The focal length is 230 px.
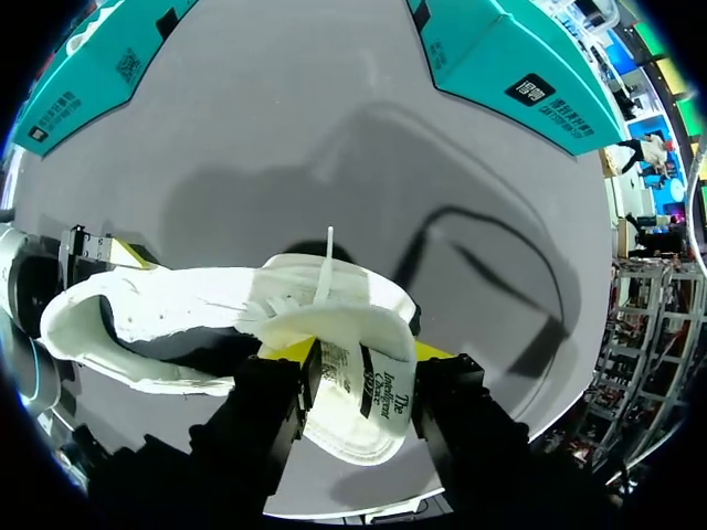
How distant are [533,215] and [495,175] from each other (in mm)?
85

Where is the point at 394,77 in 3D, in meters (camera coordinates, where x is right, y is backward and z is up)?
(0.042, -0.210, 0.202)

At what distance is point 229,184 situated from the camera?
0.177 meters

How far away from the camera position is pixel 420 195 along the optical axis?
213 millimetres

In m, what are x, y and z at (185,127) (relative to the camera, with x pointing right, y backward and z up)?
(-0.178, -0.164, 0.130)

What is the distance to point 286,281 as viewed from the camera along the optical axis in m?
0.160

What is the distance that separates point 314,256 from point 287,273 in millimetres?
26

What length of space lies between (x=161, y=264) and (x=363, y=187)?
0.205 metres

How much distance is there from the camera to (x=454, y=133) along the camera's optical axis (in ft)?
0.734

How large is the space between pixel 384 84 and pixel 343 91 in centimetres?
5.0

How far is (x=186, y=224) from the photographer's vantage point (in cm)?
16.8

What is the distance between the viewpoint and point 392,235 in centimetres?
20.7

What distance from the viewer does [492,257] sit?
231mm

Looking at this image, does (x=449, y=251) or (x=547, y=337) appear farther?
(x=547, y=337)

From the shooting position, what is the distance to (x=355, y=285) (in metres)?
0.166

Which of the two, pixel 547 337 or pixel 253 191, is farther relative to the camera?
pixel 547 337

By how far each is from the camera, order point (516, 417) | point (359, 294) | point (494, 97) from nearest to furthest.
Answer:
point (359, 294) → point (494, 97) → point (516, 417)

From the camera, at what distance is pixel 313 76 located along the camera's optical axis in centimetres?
19.2

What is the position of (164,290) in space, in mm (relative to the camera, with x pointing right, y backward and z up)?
(-165, -146, -31)

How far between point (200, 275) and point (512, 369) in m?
0.373

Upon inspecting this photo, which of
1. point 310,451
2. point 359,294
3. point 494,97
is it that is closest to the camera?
point 359,294

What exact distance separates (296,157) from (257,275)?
0.354ft
